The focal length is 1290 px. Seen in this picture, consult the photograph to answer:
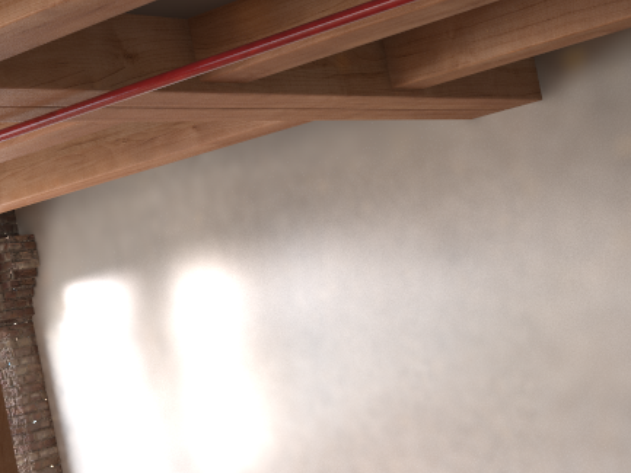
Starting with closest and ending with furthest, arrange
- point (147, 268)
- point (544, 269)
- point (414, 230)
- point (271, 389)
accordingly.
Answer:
point (544, 269), point (414, 230), point (271, 389), point (147, 268)

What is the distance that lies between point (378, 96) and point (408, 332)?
103 inches

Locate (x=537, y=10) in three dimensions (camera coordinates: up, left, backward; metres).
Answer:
(1.06, -1.04, -6.03)

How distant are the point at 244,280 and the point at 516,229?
2.27 metres

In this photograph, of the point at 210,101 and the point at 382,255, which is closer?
the point at 210,101

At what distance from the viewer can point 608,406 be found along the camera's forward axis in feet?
25.8

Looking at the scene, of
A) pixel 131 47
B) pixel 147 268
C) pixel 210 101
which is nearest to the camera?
pixel 131 47

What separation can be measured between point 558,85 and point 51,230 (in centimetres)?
461

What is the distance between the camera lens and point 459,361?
8.45 metres

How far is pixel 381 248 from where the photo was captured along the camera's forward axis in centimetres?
875

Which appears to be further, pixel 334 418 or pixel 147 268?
pixel 147 268

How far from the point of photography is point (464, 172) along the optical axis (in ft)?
27.3

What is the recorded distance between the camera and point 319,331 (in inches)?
358

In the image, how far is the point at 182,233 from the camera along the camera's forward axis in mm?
9778

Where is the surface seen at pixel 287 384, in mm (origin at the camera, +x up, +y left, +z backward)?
(-1071, 196, -9312)

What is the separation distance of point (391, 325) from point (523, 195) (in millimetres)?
1348

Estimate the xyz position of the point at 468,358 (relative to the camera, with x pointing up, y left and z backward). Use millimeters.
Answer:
(-803, -1004, -8410)

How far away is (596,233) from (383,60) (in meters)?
2.06

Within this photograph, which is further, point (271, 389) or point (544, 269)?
point (271, 389)

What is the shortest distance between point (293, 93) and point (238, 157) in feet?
11.7

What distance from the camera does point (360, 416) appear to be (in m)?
8.95

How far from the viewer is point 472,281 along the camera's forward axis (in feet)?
27.4

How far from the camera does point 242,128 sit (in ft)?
23.4
